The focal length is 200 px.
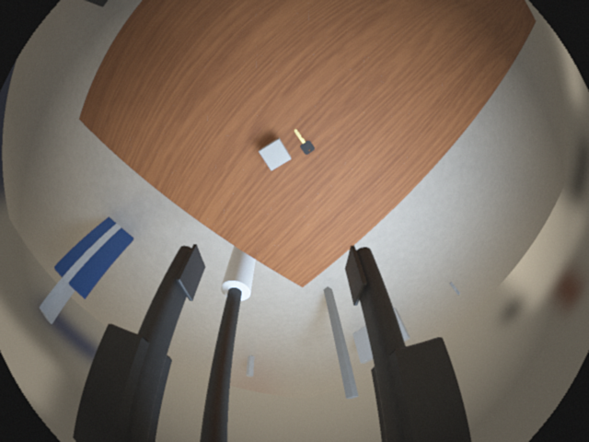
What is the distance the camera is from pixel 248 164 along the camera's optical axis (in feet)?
1.30

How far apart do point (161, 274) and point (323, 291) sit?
1.54m

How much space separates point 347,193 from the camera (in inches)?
17.39

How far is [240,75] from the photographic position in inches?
12.16

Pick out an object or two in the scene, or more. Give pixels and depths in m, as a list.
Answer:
- key [306,145]: 0.383 m
- block [275,154]: 0.350 m

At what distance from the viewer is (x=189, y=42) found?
10.04 inches

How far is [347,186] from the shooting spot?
43.3 cm

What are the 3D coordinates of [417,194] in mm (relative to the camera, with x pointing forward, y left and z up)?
(1320, -937, 200)

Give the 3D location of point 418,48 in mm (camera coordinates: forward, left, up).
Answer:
(272, -284, 396)

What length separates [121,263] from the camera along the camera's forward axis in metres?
1.49

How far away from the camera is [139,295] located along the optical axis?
1716mm

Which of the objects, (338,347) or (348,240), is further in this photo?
(338,347)

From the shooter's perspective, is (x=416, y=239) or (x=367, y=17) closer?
(x=367, y=17)

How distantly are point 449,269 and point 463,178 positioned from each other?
1.12m

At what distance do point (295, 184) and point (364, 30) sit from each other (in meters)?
0.39

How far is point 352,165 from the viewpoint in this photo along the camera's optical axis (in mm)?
410

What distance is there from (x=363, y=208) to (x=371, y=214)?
29mm

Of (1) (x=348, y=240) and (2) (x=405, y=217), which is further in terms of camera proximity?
(2) (x=405, y=217)
